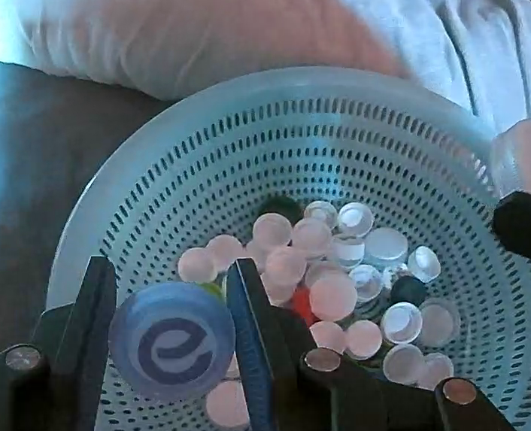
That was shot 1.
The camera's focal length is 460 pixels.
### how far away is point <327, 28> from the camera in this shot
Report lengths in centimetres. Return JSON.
{"value_cm": 40.5}

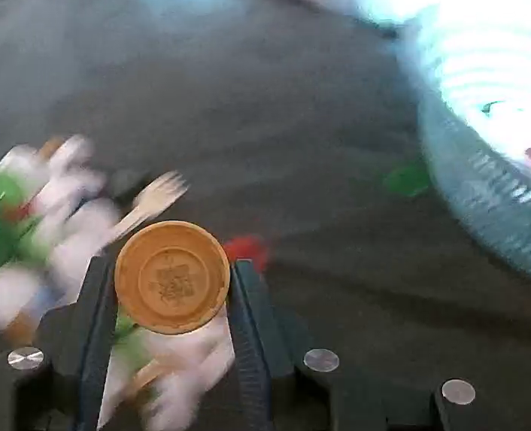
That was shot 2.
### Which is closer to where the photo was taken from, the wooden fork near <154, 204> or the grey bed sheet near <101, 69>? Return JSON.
{"value": "wooden fork"}

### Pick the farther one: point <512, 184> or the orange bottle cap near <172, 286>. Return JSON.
{"value": "point <512, 184>"}

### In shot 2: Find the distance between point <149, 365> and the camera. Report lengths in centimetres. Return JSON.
{"value_cm": 22.9}

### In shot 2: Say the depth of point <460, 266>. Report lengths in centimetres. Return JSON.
{"value_cm": 32.8}

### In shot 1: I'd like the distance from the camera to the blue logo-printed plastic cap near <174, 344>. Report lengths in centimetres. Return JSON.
{"value_cm": 10.4}

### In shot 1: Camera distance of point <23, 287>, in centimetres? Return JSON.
{"value_cm": 36.0}

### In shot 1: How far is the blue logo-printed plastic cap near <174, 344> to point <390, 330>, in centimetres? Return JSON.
{"value_cm": 27.7}

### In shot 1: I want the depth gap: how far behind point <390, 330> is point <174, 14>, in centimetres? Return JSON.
{"value_cm": 6.8}

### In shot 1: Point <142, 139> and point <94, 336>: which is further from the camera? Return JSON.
{"value": "point <142, 139>"}

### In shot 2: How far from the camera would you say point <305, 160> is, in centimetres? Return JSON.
{"value_cm": 39.3}

